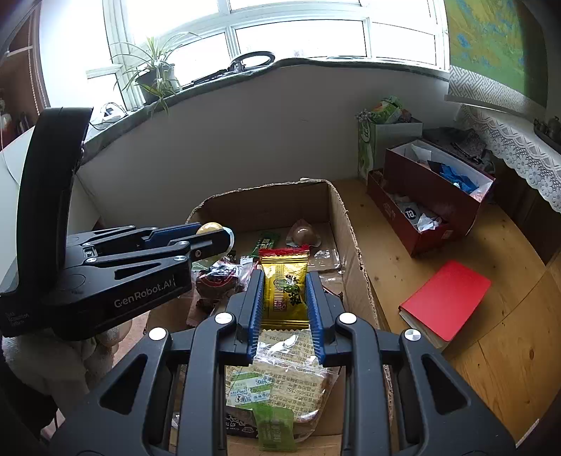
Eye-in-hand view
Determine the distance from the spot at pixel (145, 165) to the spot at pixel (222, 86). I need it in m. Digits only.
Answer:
0.368
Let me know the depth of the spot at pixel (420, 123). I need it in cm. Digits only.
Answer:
53.5
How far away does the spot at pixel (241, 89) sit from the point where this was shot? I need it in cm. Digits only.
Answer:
52.4
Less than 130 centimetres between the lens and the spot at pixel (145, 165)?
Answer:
yes
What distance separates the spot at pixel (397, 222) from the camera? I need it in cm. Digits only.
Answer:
52.5
